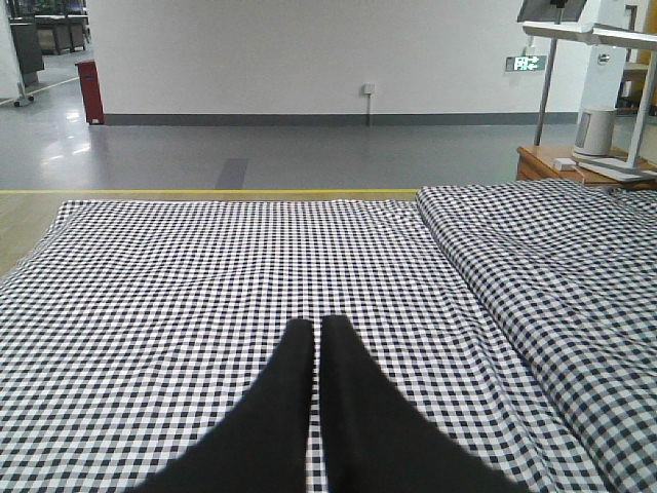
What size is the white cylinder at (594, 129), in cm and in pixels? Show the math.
Actual size ≈ 16.7 cm
Edges: (591, 155), (598, 109)
Apparent size = √((598 − 591)² + (155 − 109)²) = 47 px
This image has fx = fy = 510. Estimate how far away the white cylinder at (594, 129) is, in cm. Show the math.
Distance = focal length × actual size ÷ apparent size = 510 × 16.7 ÷ 47 = 181.2 cm
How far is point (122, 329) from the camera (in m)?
0.913
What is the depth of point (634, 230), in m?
1.112
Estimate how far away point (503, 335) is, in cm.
89.7
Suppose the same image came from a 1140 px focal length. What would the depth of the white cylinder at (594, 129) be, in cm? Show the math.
Distance = focal length × actual size ÷ apparent size = 1140 × 16.7 ÷ 47 = 405.1 cm
